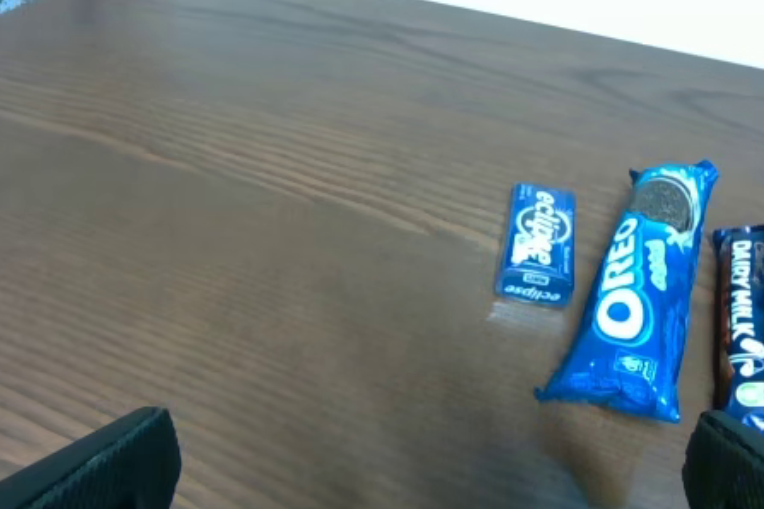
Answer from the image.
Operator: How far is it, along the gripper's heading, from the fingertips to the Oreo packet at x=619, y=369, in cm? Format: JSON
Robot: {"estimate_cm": 11.6}
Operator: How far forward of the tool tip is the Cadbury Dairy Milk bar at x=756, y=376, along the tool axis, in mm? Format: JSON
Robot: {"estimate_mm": 126}
